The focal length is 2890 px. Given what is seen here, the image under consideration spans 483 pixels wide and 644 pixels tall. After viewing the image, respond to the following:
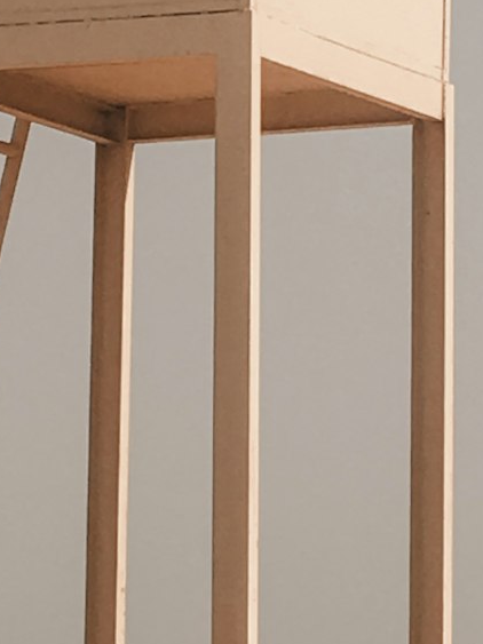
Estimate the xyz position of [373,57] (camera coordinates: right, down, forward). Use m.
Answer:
(0.63, -1.27, 13.83)

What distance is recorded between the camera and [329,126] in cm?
1471

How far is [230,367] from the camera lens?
1269 cm

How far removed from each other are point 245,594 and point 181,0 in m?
2.69

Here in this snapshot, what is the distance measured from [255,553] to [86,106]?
3.55 m

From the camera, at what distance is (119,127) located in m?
15.5

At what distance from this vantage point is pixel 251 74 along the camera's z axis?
41.9ft

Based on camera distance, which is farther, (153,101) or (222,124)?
(153,101)

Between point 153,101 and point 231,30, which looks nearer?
point 231,30

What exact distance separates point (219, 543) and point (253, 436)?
1.61 feet

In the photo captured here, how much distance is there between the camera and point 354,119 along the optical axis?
48.0ft

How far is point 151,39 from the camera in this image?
42.8 ft

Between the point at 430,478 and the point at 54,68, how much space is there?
2.75 m

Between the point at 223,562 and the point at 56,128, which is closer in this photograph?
the point at 223,562

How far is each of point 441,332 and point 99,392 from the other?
6.67 feet

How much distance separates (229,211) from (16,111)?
2151 millimetres

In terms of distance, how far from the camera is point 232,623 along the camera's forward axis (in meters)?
12.5

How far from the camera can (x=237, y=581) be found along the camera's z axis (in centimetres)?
1253

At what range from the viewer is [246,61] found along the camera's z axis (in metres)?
12.8

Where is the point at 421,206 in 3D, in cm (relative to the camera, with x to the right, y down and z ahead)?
(90, -57, 1437)

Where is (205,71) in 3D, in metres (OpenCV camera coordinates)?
(-0.18, -1.25, 14.32)
